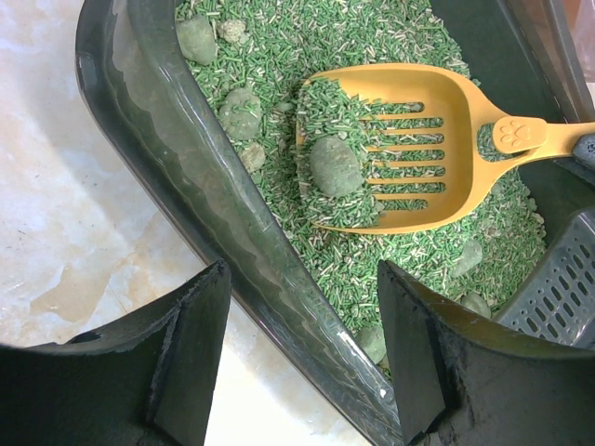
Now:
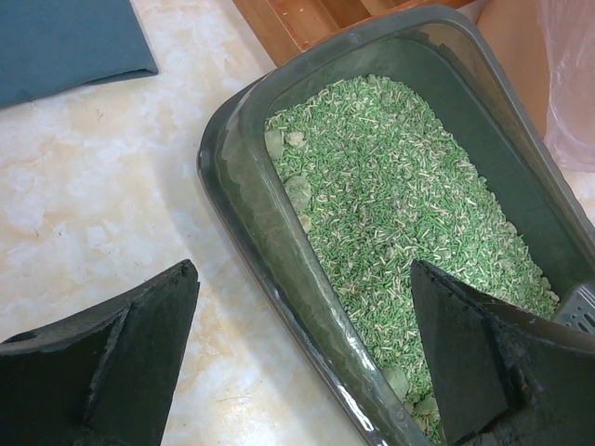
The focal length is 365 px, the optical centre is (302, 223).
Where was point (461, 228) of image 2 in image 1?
hidden
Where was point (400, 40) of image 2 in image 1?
out of view
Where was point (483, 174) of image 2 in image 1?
[478, 76]
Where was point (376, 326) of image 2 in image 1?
[353, 280]
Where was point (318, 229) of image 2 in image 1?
[274, 160]
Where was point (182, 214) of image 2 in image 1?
[79, 153]
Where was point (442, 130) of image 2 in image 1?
[431, 15]
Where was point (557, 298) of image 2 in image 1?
[542, 221]
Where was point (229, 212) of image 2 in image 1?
[141, 157]
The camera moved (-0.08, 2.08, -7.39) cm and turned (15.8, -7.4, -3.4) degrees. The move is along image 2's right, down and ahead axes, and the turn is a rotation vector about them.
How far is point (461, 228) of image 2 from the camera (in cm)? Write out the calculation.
In image 1: hidden, so can't triangulate
Estimated depth: about 32.5 cm
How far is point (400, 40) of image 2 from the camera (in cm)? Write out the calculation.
In image 1: out of view, so can't triangulate
Estimated depth: about 30.4 cm
